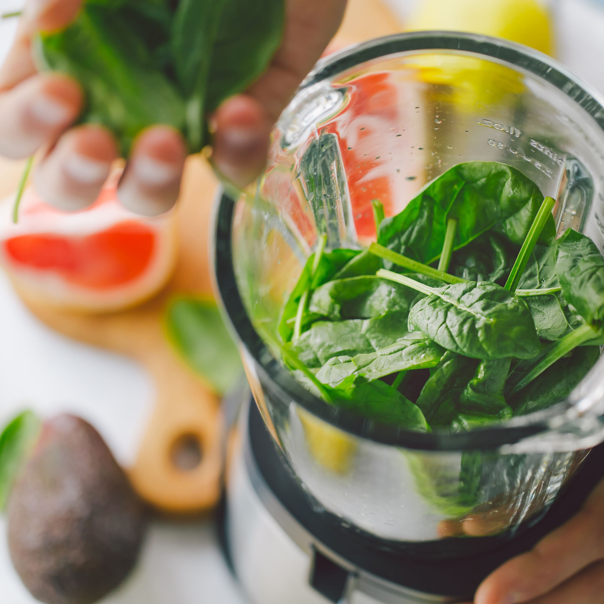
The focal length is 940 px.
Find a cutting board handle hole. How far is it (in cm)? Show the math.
Position in the image: (186, 452)
Edge pixels: (183, 470), (191, 432)
Apparent size = sqrt((191 - 183)^2 + (470 - 432)^2) = 39 px
Real size ≈ 2.0 cm
Distance from the camera = focal length * real size / apparent size = 940 * 2.0 / 39 = 48.2 cm
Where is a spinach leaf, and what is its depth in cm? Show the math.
Position in the image: (468, 207)
Edge pixels: (379, 235), (540, 191)
Apparent size = sqrt((540 - 379)^2 + (235 - 191)^2) = 167 px
Real size ≈ 5.7 cm
Distance from the camera = focal length * real size / apparent size = 940 * 5.7 / 167 = 32.1 cm
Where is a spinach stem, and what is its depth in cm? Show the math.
Position in the image: (307, 290)
Edge pixels: (293, 339), (323, 234)
Apparent size = sqrt((323 - 293)^2 + (339 - 234)^2) = 109 px
Real size ≈ 3.8 cm
Distance from the camera = focal length * real size / apparent size = 940 * 3.8 / 109 = 32.8 cm
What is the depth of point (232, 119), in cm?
26.3
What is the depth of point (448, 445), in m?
0.26
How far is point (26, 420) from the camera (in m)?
0.46
